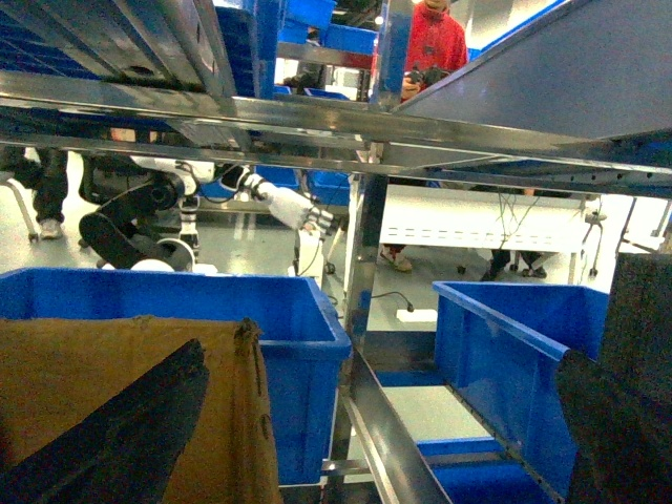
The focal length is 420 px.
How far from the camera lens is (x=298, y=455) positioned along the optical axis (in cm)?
47.2

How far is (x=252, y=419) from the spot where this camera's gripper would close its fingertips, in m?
0.246

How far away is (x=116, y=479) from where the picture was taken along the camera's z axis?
0.217 ft

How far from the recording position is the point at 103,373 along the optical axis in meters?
0.346

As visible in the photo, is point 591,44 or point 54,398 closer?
point 591,44

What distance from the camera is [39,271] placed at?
64.7 cm

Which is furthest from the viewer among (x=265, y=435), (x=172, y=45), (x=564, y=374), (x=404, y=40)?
(x=404, y=40)

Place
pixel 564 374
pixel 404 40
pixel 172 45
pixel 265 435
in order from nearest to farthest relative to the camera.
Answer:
1. pixel 564 374
2. pixel 172 45
3. pixel 265 435
4. pixel 404 40

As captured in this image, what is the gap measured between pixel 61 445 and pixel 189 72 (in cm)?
20.5

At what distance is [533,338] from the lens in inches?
19.59

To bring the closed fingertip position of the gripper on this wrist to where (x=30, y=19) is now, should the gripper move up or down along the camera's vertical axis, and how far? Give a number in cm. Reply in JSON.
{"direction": "up", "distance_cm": 12.3}

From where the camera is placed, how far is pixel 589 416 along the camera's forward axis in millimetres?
85

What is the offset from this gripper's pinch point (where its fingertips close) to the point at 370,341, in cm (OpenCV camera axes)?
(4.4, 13.8, 72.9)

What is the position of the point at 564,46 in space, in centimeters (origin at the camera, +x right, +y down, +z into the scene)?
(13.6, -13.1, 25.6)

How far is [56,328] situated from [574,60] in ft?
1.370

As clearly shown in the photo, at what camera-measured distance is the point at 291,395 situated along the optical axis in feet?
1.466

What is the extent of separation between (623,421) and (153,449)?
0.086m

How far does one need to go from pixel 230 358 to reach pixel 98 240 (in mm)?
1002

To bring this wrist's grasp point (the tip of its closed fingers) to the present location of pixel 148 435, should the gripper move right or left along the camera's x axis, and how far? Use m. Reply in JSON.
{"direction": "left", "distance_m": 0.043}

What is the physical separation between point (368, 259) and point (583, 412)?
2.219 ft

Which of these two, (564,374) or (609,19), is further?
(609,19)

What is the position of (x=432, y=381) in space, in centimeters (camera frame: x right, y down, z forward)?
(17.3, 23.8, 82.2)

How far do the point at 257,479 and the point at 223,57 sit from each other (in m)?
0.263

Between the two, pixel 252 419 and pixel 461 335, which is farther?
pixel 461 335

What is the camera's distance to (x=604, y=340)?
30.9 centimetres

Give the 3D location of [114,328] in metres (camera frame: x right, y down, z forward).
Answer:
(-0.188, 0.056, 0.345)

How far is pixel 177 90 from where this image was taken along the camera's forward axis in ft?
0.790
